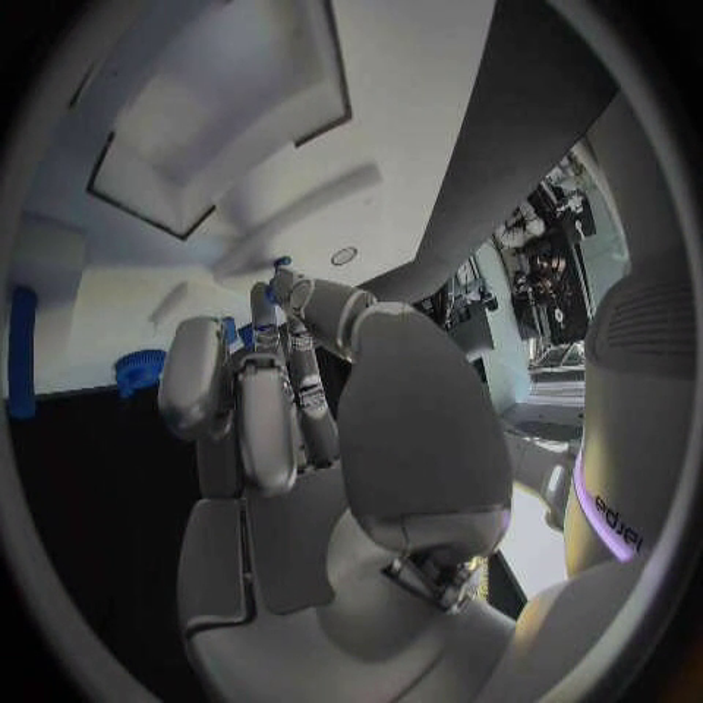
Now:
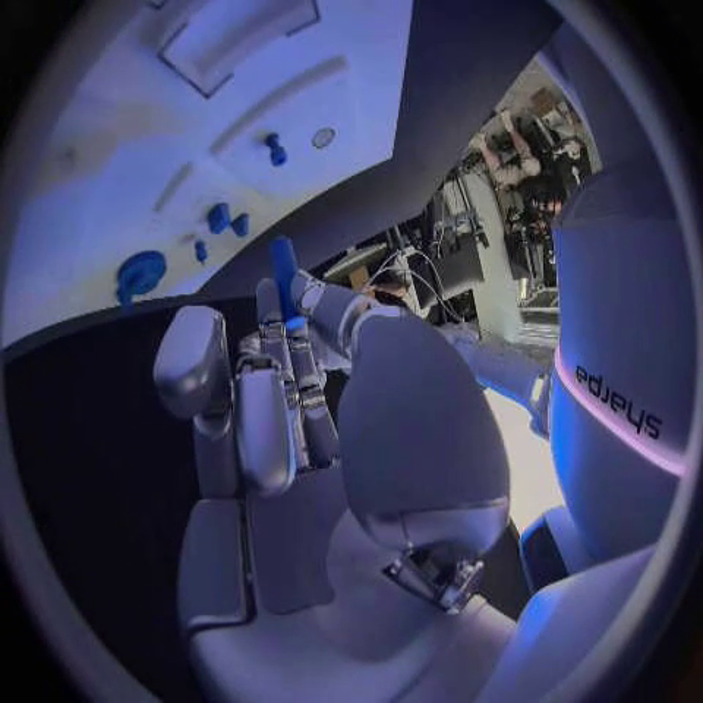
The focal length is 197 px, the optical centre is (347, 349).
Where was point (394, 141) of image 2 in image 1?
[420, 245]
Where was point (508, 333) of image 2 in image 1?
[519, 394]
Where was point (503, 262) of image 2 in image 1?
[511, 325]
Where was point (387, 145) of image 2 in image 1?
[411, 249]
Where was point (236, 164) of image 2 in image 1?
[241, 285]
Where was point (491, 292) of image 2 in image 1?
[501, 357]
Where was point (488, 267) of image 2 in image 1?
[497, 333]
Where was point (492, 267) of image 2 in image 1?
[501, 331]
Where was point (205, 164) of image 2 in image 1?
[203, 284]
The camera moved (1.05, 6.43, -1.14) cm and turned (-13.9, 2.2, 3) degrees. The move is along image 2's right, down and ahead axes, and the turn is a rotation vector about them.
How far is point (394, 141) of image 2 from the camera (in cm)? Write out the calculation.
Match in image 1: (420, 245)
Lens distortion: too large to triangulate
Depth ~ 19.4 cm
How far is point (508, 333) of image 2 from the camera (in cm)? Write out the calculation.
Match in image 1: (519, 394)
Lens distortion: too large to triangulate
Depth ~ 268.5 cm
